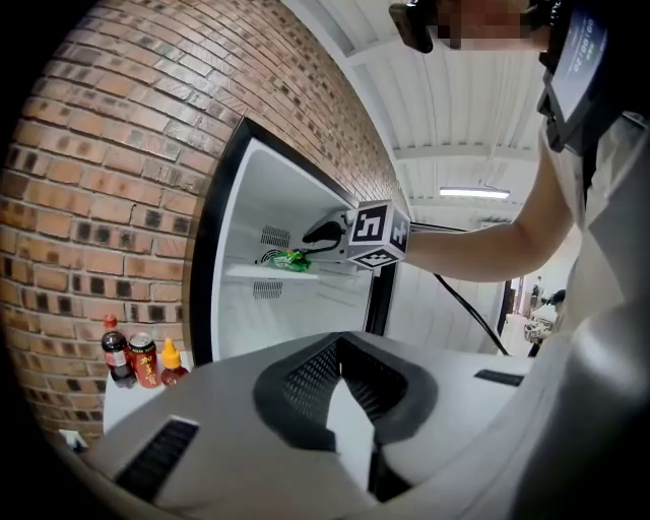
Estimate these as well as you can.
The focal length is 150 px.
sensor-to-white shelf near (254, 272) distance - 20 centimeters
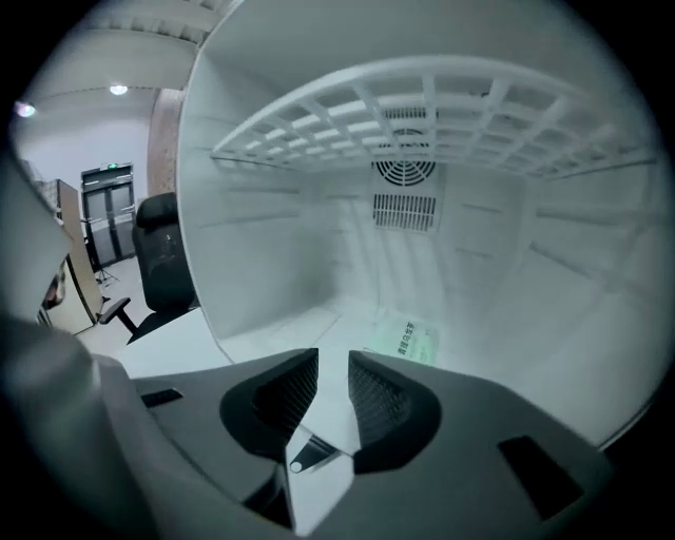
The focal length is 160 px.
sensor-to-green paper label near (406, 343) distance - 19 centimeters
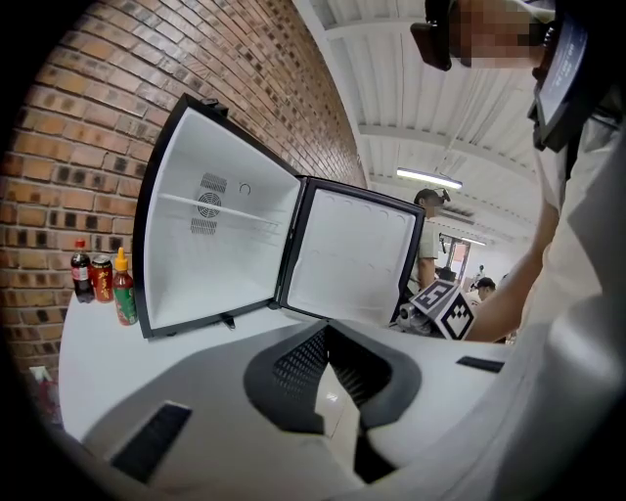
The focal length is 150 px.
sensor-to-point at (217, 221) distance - 44 centimeters
